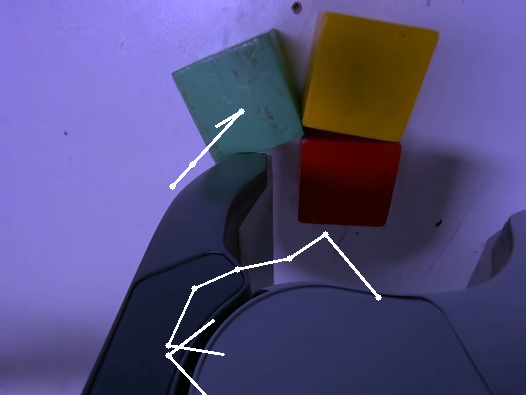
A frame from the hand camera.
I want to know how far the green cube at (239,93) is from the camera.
12.3 cm
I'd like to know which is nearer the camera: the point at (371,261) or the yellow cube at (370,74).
The yellow cube at (370,74)
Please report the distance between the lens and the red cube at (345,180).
13.6 cm
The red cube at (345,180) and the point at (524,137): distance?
10.0 cm
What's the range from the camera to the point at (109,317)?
25.4 cm
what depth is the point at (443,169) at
17.1 cm
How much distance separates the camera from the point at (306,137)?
13.2 cm
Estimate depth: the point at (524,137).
15.8 cm
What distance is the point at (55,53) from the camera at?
15.6 cm
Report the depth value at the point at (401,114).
12.3 cm
